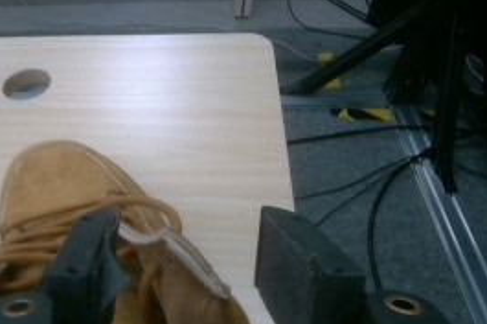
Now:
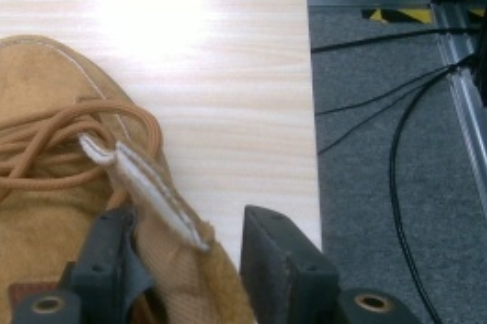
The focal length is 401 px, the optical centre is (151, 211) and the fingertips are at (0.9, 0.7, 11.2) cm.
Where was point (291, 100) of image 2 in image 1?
[274, 191]
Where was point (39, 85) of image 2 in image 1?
[73, 181]
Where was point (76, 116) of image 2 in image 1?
[109, 207]
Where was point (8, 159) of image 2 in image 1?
[53, 239]
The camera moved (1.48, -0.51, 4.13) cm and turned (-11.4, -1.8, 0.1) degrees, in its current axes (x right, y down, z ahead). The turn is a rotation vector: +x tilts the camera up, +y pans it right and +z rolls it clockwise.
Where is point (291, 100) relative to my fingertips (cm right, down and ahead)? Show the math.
Same point in image 1: (274, 191)
Lens distortion: small
Corrected for the turn = (274, 191) rotated by (11.4, 1.8, -0.1) degrees = (292, 108)
Parallax in y = 108 - 100 = 8 px, too small to triangulate
Estimated depth ≈ 25.2 cm
Right of the camera = (x - centre x) · depth / focal length = (291 - 151) · 25.2 / 401 = 8.8 cm
Down from the camera = (y - centre y) · depth / focal length = (100 - 211) · 25.2 / 401 = -7.0 cm
Offset = (right, down, depth) - fingertips = (8.8, -7.0, 25.2) - (0.9, 0.7, 11.2) = (7.9, -7.7, 14.0) cm
Between the fingers? no
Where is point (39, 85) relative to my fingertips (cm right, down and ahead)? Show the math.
Same point in image 1: (73, 181)
Lens distortion: small
Corrected for the turn = (73, 181) rotated by (11.4, 1.8, -0.1) degrees = (83, 99)
Parallax in x = 83 - 39 = 44 px
Pixels from centre = 83 - 151 = -68 px
Depth = (focal length · move right - pixels from centre · move ahead) / parallax = (401 · 1.48 - (-68) · 4.13) / 44 = (593.48 - (-280.84)) / 44 = 874.32 / 44 = 19.9 cm
Right of the camera = (x - centre x) · depth / focal length = (39 - 151) · 19.9 / 401 = -5.6 cm
Down from the camera = (y - centre y) · depth / focal length = (85 - 211) · 19.9 / 401 = -6.3 cm
Offset = (right, down, depth) - fingertips = (-5.6, -6.3, 19.9) - (0.9, 0.7, 11.2) = (-6.5, -7.0, 8.7) cm
Between the fingers? no
